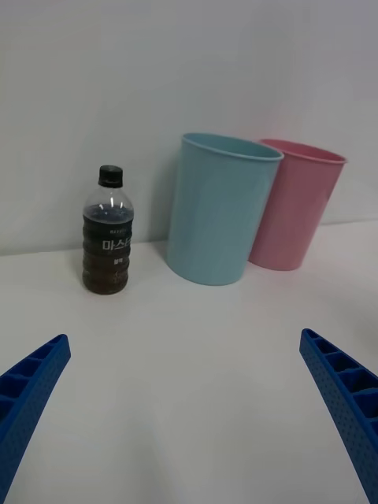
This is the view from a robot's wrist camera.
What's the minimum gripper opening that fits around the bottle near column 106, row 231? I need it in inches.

around 2.6 in

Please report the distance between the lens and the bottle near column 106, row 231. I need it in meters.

around 0.407 m

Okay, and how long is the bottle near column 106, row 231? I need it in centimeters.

around 18.6 cm

